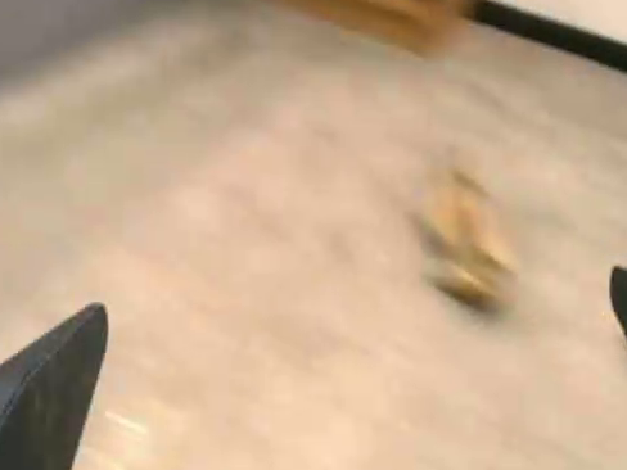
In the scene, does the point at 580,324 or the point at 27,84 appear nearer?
the point at 580,324

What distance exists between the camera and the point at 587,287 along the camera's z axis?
2.421 ft

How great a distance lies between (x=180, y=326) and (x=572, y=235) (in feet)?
1.72

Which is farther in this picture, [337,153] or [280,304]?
[337,153]

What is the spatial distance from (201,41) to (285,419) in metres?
0.72

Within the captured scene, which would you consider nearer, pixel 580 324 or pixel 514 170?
pixel 580 324

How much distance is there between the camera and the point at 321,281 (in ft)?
2.17

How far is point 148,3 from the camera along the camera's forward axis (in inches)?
45.79

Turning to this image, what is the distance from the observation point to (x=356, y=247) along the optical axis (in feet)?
2.37

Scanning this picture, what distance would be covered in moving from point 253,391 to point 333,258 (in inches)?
7.68

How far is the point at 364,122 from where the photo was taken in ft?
3.21

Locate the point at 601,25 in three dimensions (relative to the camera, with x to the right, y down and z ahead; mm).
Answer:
(633, -347, 1388)

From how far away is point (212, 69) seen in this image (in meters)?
1.03

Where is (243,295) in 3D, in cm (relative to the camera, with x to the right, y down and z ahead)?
(-6.9, 4.5, 62.3)

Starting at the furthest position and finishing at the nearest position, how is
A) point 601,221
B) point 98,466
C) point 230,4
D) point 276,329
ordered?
point 230,4
point 601,221
point 276,329
point 98,466

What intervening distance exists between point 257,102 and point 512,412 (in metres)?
0.55

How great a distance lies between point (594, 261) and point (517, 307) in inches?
6.52

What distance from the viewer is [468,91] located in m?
1.15

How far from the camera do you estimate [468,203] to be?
0.73 meters

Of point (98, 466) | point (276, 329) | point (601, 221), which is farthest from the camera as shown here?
point (601, 221)

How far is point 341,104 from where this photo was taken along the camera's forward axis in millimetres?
1014

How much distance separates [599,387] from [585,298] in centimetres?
12.7

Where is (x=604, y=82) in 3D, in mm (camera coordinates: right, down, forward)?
(607, -239, 1319)
